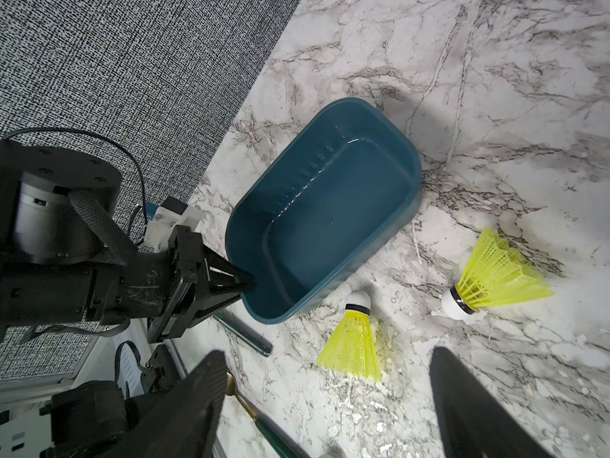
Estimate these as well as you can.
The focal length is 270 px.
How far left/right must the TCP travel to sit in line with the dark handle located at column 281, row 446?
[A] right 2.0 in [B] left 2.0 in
B
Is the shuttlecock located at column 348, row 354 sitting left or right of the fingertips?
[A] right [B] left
A
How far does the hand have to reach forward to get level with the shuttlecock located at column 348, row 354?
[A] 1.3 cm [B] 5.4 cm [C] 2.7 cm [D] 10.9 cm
D
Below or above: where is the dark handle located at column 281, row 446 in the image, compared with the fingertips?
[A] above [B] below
B
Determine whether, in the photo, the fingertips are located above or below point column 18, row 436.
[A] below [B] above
B
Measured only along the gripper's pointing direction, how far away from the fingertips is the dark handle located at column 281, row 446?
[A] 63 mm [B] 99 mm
B
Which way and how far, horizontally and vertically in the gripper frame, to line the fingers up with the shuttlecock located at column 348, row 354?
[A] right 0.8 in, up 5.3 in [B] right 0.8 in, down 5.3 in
B
